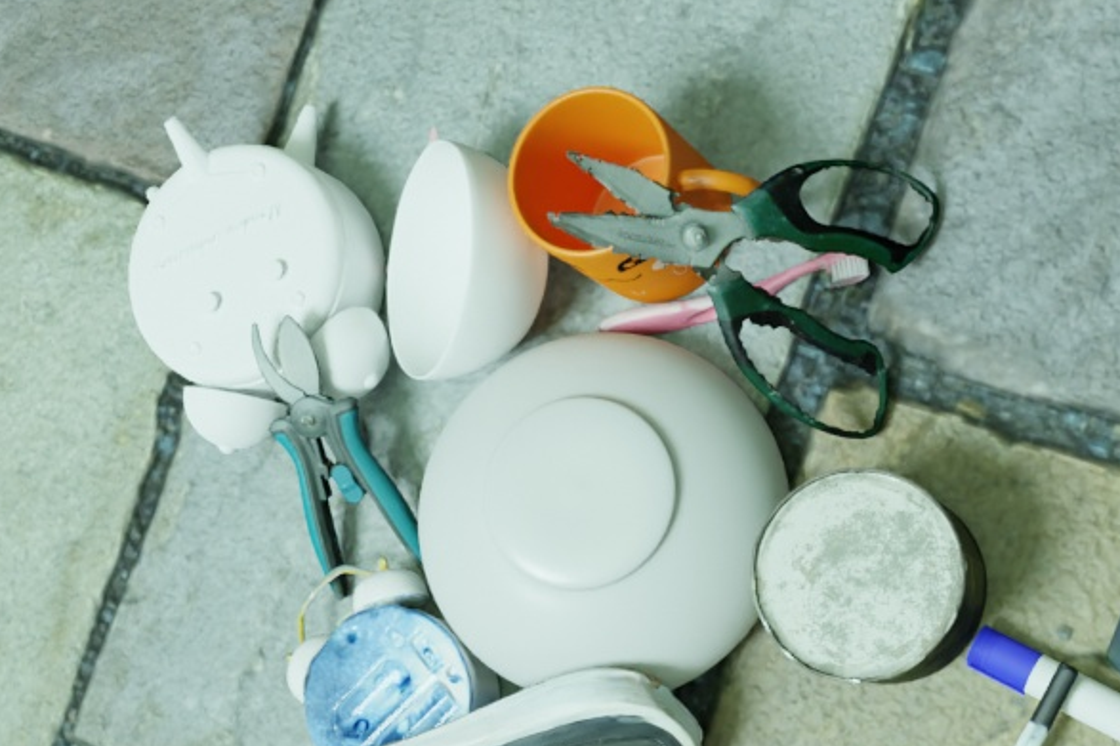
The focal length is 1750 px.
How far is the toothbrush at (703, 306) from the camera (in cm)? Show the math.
Edges: (600, 331), (866, 260)
Physical size across the line of sight: about 13.0 cm
Apparent size = sqrt((866 - 600)^2 + (331 - 260)^2) = 275 px
Depth = focal length * physical size / apparent size = 1750 * 13.0 / 275 = 82.7 cm
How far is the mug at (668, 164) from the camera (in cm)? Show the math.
Edges: (507, 169), (702, 280)
Physical size across the line of sight: about 10.3 cm
Apparent size = sqrt((702 - 507)^2 + (280 - 169)^2) = 224 px
Depth = focal length * physical size / apparent size = 1750 * 10.3 / 224 = 80.5 cm
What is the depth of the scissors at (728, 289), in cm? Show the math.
Edges: (547, 220), (940, 220)
Physical size across the line of sight: about 17.0 cm
Apparent size = 940 - 547 = 393 px
Depth = focal length * physical size / apparent size = 1750 * 17.0 / 393 = 75.7 cm
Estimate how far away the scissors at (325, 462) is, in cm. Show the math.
Edges: (252, 325), (341, 566)
Physical size across the line of sight: about 12.7 cm
Apparent size = sqrt((341 - 252)^2 + (566 - 325)^2) = 257 px
Depth = focal length * physical size / apparent size = 1750 * 12.7 / 257 = 86.5 cm
